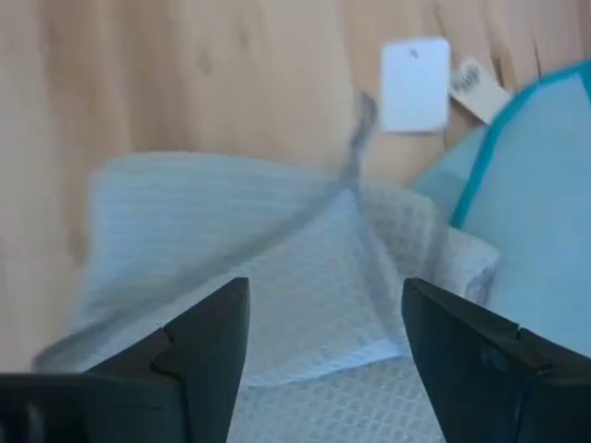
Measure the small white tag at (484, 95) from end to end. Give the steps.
Real size ~ 3.2 cm
Edge pixels: (455, 71), (501, 109)
Apparent size = sqrt((501 - 455)**2 + (109 - 71)**2) = 60 px
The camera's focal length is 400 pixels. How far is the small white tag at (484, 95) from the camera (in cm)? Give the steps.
Distance from the camera = focal length * real size / apparent size = 400 * 3.2 / 60 = 21.3 cm
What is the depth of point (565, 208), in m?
0.213
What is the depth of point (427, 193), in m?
0.218
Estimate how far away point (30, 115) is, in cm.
23.3
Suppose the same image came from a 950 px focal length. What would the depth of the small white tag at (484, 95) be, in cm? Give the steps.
Distance from the camera = focal length * real size / apparent size = 950 * 3.2 / 60 = 50.7 cm
